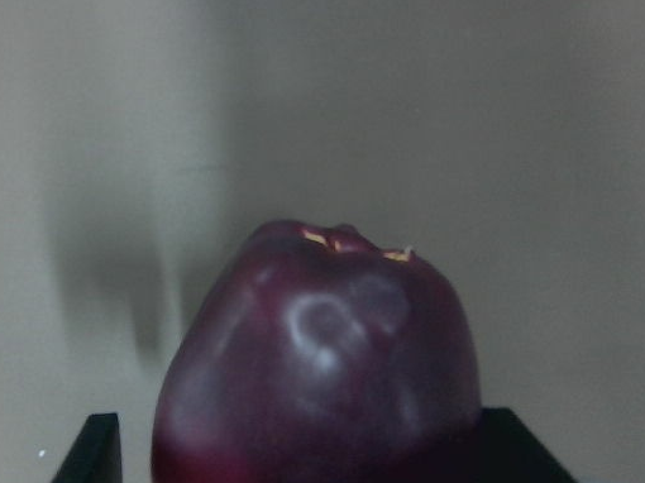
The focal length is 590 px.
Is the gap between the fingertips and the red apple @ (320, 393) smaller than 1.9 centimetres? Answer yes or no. no
